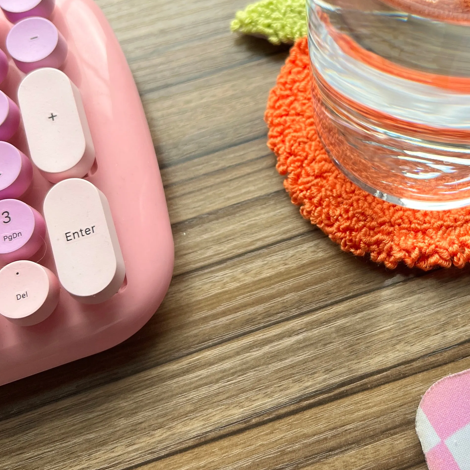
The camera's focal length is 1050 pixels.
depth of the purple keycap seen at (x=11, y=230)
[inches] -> 10.5 inches
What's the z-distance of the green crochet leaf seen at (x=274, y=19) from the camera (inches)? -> 12.6 inches
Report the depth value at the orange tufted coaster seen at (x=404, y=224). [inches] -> 11.3 inches
